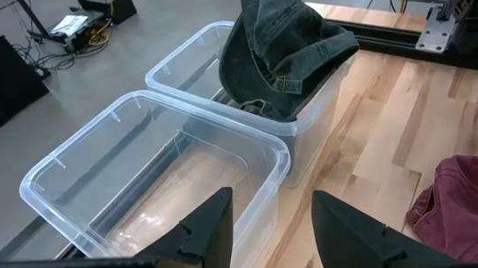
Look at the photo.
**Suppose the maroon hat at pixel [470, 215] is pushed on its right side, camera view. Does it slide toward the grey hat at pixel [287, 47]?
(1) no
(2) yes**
2

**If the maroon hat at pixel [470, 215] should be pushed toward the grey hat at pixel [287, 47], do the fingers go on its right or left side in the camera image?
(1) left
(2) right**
2

